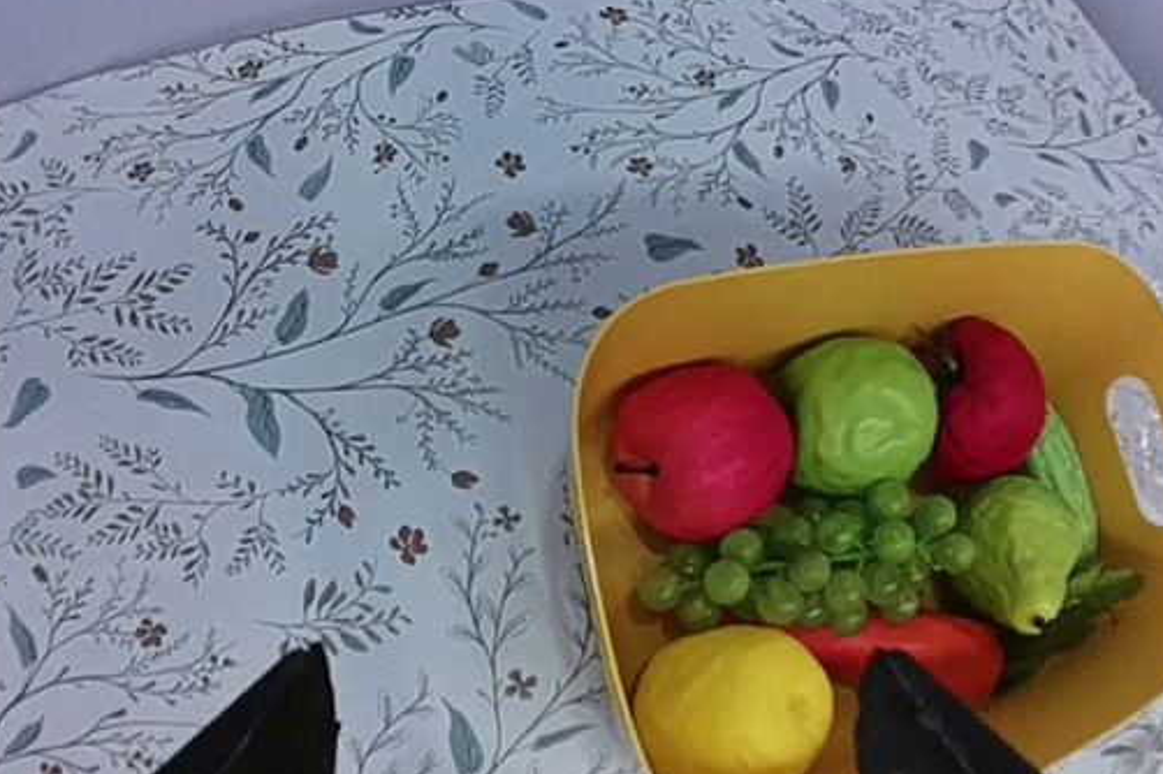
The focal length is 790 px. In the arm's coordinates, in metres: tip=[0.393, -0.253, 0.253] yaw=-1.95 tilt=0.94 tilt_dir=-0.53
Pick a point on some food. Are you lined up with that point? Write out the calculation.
Food: pixel (860, 395)
Going straight down, the gripper lands at: (480, 674)
Gap right in the image ≈ 0.149 m
Gap up in the image ≈ 0.111 m
Image right, in the arm's axes = (cos(yaw), sin(yaw)) = (cos(-1.95), sin(-1.95)) = (-0.370, -0.929)
Image up, in the arm's axes = (-sin(yaw), cos(yaw)) = (0.929, -0.370)
Move = gap right · image right + gap up · image up = 0.149 · (-0.370, -0.929) + 0.111 · (0.929, -0.370) = (0.048, -0.179) m
Target = tip + move = (0.393, -0.253) + (0.048, -0.179) = (0.441, -0.432) m
Length of the move = √(0.048² + (-0.179)²) = 0.185 m
Lined up (within 0.02 m)? 0.185 ≥ 0.02, so no
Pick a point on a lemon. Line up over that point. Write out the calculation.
Lemon: pixel (730, 710)
Going straight down, the gripper lands at: (480, 674)
Gap right in the image ≈ 0.085 m
Gap up in the image ≈ -0.013 m
Image right, in the arm's axes = (cos(yaw), sin(yaw)) = (cos(-1.95), sin(-1.95)) = (-0.370, -0.929)
Image up, in the arm's axes = (-sin(yaw), cos(yaw)) = (0.929, -0.370)
Move = gap right · image right + gap up · image up = 0.085 · (-0.370, -0.929) + (-0.013) · (0.929, -0.370) = (-0.044, -0.074) m
Target = tip + move = (0.393, -0.253) + (-0.044, -0.074) = (0.349, -0.327) m
Length of the move = √((-0.044)² + (-0.074)²) = 0.086 m
Lined up before moving (within 0.02 m)? 0.086 ≥ 0.02, so no
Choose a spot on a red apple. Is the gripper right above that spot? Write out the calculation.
Red apple: pixel (700, 441)
Going straight down, the gripper lands at: (480, 674)
Gap right in the image ≈ 0.077 m
Gap up in the image ≈ 0.090 m
Image right, in the arm's axes = (cos(yaw), sin(yaw)) = (cos(-1.95), sin(-1.95)) = (-0.370, -0.929)
Image up, in the arm's axes = (-sin(yaw), cos(yaw)) = (0.929, -0.370)
Move = gap right · image right + gap up · image up = 0.077 · (-0.370, -0.929) + 0.090 · (0.929, -0.370) = (0.055, -0.105) m
Target = tip + move = (0.393, -0.253) + (0.055, -0.105) = (0.448, -0.358) m
Length of the move = √(0.055² + (-0.105)²) = 0.119 m
Lined up (within 0.02 m)? 0.119 ≥ 0.02, so no
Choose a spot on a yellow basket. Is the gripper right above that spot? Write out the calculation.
Yellow basket: pixel (1087, 314)
Going straight down, the gripper lands at: (480, 674)
Gap right in the image ≈ 0.291 m
Gap up in the image ≈ 0.155 m
Image right, in the arm's axes = (cos(yaw), sin(yaw)) = (cos(-1.95), sin(-1.95)) = (-0.370, -0.929)
Image up, in the arm's axes = (-sin(yaw), cos(yaw)) = (0.929, -0.370)
Move = gap right · image right + gap up · image up = 0.291 · (-0.370, -0.929) + 0.155 · (0.929, -0.370) = (0.036, -0.328) m
Target = tip + move = (0.393, -0.253) + (0.036, -0.328) = (0.429, -0.581) m
Length of the move = √(0.036² + (-0.328)²) = 0.330 m
Lined up (within 0.02 m)? 0.330 ≥ 0.02, so no
